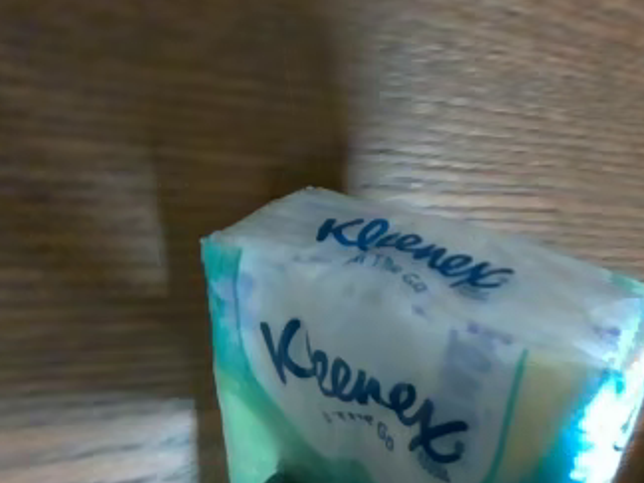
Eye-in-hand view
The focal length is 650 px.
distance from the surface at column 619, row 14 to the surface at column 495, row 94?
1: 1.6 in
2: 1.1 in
2
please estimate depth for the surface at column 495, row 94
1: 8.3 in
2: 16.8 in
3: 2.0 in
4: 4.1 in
4
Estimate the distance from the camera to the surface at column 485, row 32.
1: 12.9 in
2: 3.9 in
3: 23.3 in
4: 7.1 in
2
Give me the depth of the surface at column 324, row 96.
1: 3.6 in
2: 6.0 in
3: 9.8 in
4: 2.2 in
1
